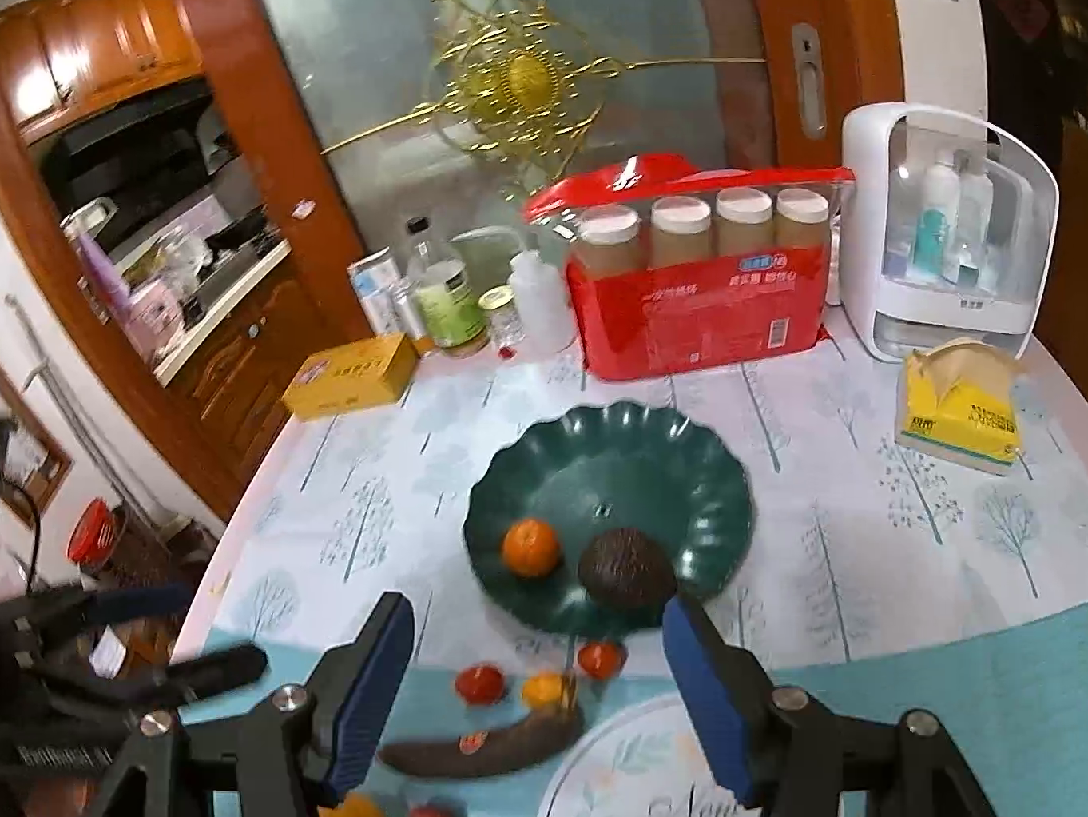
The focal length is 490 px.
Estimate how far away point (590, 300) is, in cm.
44.0
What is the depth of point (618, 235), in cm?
38.5
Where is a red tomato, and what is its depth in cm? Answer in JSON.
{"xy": [480, 685], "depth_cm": 31.8}
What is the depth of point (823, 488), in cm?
37.6
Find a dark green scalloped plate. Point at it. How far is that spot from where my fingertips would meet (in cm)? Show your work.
Where the fingertips would meet: at (542, 607), depth ≈ 12.9 cm
Dark green scalloped plate: at (622, 465), depth ≈ 44.3 cm
Forward = object depth − fingertip depth = 44.3 − 12.9 = 31.4 cm
Right of the fingertips ≈ 7.6 cm
Down from the fingertips ≈ -4.3 cm
Distance = √(forward² + right² + down²) = √(31.4² + 7.6² + (-4.3)²) = 32.6 cm
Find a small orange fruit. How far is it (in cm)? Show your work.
Pixel: (529, 551)
Edges: (531, 518), (531, 577)
Size in pixels = 577 − 518 = 59 px
Physical size ≈ 4.6 cm
Distance = focal length × physical size ÷ size in pixels = 490 × 4.6 ÷ 59 = 38.2 cm
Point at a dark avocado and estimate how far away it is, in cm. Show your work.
Pixel: (626, 570)
Edges: (577, 575), (670, 563)
Size in pixels = √((670 − 577)² + (575 − 563)²) = 94 px
Physical size ≈ 6.5 cm
Distance = focal length × physical size ÷ size in pixels = 490 × 6.5 ÷ 94 = 33.9 cm
